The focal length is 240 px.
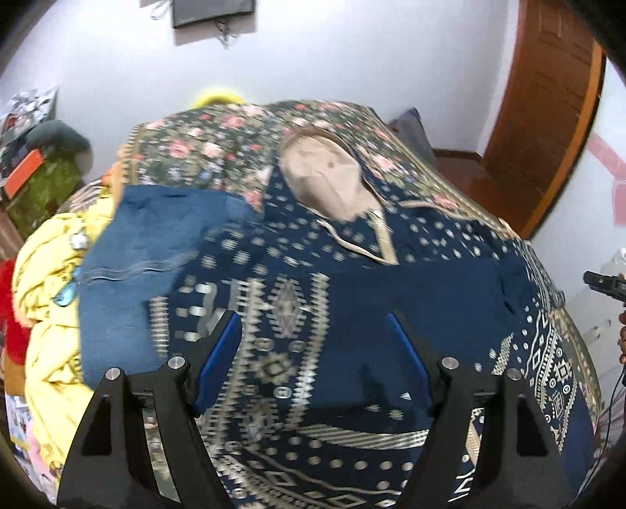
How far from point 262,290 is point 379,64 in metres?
1.458

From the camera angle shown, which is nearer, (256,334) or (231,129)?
(256,334)

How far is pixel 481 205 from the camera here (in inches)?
52.00

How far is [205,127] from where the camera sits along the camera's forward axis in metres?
0.451

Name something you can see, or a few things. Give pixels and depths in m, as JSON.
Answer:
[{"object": "plain blue cloth", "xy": [133, 251], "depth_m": 0.214}, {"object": "large navy garment", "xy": [352, 298], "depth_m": 0.224}, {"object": "floral bedspread", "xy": [219, 157], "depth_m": 0.432}]

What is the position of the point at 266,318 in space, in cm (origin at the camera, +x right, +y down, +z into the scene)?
(-3.8, 5.3, 18.5)

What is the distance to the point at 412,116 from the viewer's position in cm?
120.1

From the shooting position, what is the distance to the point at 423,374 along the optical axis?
0.068 meters

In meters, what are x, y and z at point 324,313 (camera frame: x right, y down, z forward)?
(0.010, 0.055, 0.210)

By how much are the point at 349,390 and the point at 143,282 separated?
222 mm

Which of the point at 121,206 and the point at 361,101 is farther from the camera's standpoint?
the point at 361,101

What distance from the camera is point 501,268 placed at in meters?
0.266

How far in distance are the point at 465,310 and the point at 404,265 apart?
0.303ft

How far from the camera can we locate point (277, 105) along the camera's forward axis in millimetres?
566

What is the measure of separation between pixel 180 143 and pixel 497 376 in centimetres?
54.9

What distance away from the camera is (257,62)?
90.9 cm

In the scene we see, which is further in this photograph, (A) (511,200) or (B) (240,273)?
(A) (511,200)

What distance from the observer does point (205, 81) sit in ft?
2.961
